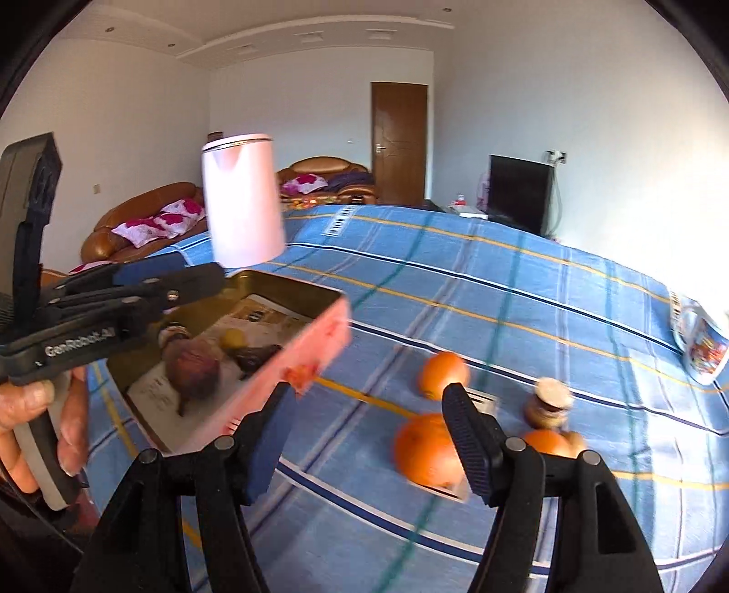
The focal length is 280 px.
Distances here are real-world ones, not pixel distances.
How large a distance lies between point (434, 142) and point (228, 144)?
417.6cm

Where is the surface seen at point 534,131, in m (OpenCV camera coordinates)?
(1.133, -1.245, 1.353)

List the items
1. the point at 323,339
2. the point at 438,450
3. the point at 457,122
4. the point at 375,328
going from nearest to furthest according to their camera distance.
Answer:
the point at 438,450, the point at 323,339, the point at 375,328, the point at 457,122

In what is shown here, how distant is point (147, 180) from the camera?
223.7 centimetres

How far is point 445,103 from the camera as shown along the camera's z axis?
284.7 cm

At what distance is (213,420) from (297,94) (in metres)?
4.561

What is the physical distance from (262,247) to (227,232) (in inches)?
2.52

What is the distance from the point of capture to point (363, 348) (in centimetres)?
25.5

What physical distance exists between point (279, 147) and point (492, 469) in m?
4.524

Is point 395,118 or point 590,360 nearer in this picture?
point 590,360

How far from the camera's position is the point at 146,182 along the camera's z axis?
2.213 metres

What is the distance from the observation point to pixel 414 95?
3250 mm

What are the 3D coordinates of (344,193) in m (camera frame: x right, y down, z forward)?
(-0.281, -1.439, 3.108)

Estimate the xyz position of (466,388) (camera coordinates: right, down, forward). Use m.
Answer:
(0.080, 0.060, 0.212)

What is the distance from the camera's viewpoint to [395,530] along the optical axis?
0.121 metres

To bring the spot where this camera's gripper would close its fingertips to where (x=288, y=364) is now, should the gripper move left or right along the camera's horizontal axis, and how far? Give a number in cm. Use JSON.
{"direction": "left", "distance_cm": 5.6}

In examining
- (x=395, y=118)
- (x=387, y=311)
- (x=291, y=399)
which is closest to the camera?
(x=291, y=399)

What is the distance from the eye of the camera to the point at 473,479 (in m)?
0.072

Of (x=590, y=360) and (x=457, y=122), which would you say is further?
(x=457, y=122)

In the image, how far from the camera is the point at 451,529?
11.9 cm

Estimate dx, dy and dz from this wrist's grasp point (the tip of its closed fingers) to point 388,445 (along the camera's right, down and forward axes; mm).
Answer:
(12, 50, 40)

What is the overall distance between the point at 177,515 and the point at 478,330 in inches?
11.16

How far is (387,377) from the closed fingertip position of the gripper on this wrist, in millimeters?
97

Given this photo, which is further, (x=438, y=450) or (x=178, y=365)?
(x=178, y=365)

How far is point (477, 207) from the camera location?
2224 mm

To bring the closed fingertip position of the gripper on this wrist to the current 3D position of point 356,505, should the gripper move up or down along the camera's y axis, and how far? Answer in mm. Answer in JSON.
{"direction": "down", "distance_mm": 73}

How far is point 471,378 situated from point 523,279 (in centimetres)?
20.3
